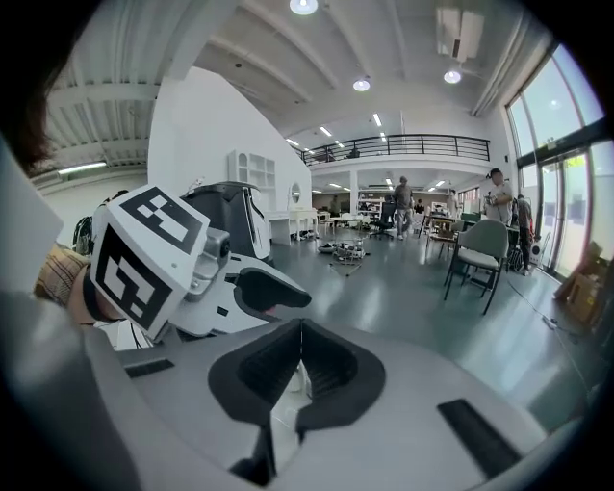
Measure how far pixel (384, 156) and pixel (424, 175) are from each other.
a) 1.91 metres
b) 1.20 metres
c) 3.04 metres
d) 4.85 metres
a
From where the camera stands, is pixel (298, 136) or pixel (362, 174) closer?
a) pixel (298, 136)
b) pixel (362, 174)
b
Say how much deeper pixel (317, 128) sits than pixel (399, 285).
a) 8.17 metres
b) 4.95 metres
b
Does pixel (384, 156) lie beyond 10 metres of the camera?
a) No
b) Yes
a
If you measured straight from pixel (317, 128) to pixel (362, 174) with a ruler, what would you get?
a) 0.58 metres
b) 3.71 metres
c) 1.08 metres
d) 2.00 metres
b
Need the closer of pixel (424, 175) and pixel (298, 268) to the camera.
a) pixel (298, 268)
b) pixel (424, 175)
a
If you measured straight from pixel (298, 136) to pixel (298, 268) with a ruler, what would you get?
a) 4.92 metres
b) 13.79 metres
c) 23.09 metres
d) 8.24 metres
d
